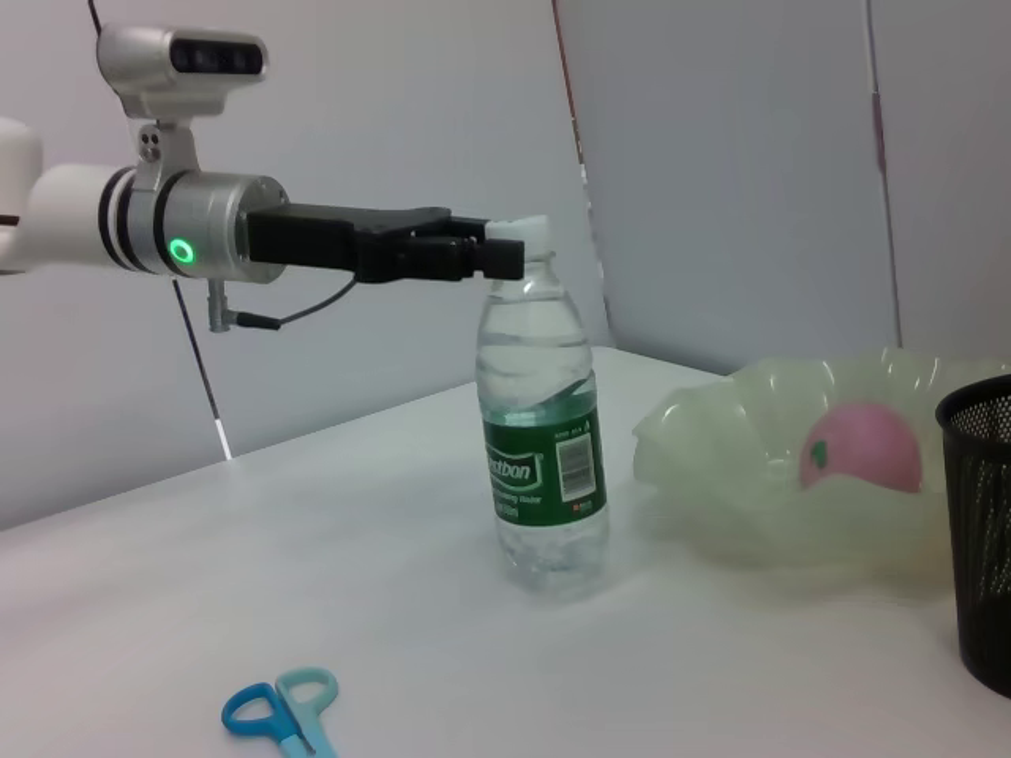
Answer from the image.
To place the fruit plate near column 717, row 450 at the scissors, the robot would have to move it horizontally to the left in the image.
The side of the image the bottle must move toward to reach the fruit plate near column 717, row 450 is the right.
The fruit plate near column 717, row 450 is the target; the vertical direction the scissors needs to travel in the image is up.
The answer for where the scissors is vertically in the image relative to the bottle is down.
